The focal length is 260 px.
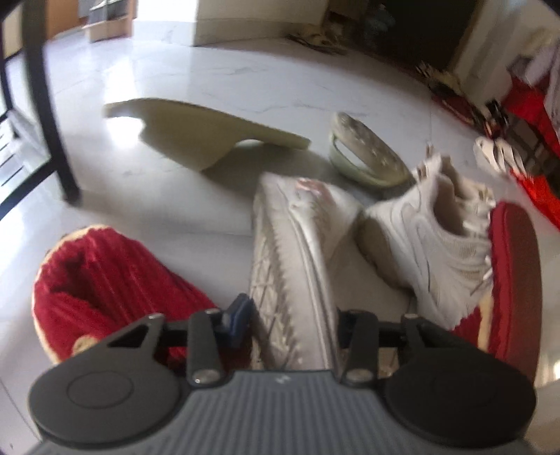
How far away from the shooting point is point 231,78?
0.49 meters

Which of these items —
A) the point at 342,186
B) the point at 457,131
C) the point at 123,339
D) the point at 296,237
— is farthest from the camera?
the point at 457,131

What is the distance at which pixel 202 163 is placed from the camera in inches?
9.95

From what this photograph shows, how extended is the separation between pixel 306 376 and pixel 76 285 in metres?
0.16

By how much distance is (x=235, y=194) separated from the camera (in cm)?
27.2

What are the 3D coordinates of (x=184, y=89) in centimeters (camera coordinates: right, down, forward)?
(-18.7, -28.7, 41.5)

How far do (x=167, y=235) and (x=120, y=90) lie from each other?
40.2 cm

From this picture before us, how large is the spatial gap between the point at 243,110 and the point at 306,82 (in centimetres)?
27.0

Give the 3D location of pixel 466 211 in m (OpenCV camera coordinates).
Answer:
(0.184, -0.026, 0.209)

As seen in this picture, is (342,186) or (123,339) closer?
(123,339)

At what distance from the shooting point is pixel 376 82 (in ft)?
2.62

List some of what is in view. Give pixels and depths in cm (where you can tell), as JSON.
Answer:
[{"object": "white chunky sneaker", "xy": [430, 238], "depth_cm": 19.5}, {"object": "overturned beige slipper", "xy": [209, 137]}, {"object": "red slipper", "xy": [104, 280], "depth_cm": 14.3}, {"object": "pale green sole", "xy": [368, 154], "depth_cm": 22.3}, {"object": "pink flower", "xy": [312, 187], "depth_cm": 19.5}, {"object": "black furniture leg", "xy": [48, 104]}]

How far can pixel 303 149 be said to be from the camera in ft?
1.13

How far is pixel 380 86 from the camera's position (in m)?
0.77

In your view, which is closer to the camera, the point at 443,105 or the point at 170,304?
the point at 170,304

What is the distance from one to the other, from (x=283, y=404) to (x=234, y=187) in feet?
0.83

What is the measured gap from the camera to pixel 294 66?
647 millimetres

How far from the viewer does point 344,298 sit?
0.23 metres
